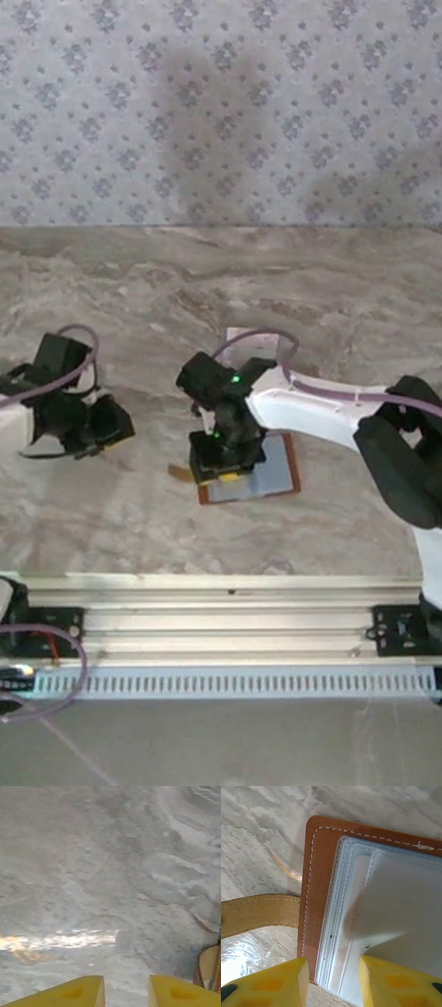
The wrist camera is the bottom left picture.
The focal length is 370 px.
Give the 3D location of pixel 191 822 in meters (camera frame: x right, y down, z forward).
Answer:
(0.038, -0.034, 0.168)

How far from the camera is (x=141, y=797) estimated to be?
0.495 ft

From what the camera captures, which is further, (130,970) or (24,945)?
(130,970)

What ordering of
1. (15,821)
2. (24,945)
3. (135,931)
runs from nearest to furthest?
(15,821)
(24,945)
(135,931)

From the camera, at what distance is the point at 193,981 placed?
210 millimetres

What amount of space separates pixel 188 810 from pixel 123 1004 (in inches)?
3.96

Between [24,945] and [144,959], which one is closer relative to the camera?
[24,945]

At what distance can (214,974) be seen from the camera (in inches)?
8.31

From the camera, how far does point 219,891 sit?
0.19 metres

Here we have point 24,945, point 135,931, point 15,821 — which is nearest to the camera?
point 15,821

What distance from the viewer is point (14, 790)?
0.417 feet

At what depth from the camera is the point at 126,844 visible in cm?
15.6

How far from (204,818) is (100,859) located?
0.06 meters

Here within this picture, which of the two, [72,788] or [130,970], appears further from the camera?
[130,970]

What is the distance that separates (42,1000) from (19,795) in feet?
0.26

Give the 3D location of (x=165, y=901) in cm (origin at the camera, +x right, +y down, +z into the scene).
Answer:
(2.7, 0.2, 17.8)

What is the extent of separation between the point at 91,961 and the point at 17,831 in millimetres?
70

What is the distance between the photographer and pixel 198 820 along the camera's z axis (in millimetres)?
169

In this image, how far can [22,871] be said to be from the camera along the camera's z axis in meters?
0.14

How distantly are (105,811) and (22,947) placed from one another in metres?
0.06

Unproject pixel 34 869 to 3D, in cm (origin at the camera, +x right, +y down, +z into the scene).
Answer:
(-2.9, -1.1, 14.2)

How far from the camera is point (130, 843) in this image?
0.16 m
